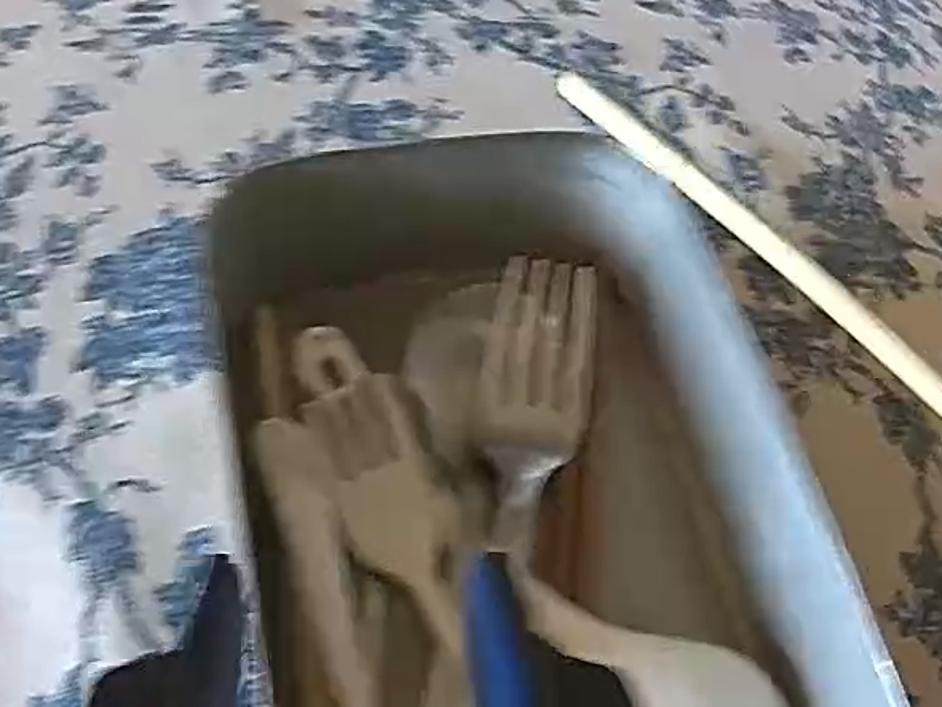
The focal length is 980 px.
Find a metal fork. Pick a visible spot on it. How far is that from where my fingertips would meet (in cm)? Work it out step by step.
Where the fingertips would meet: pixel (358, 596), depth: about 13.1 cm
Metal fork: pixel (535, 374), depth: about 25.6 cm
Forward = object depth - fingertip depth = 25.6 - 13.1 = 12.5 cm
Right of the fingertips: about 4.6 cm
Down from the fingertips: about -2.6 cm
Total distance = sqrt(forward^2 + right^2 + down^2) = sqrt(12.5^2 + 4.6^2 + (-2.6)^2) = 13.6 cm
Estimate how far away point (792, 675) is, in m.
0.210
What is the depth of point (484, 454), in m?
0.256
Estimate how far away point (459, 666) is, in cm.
21.6
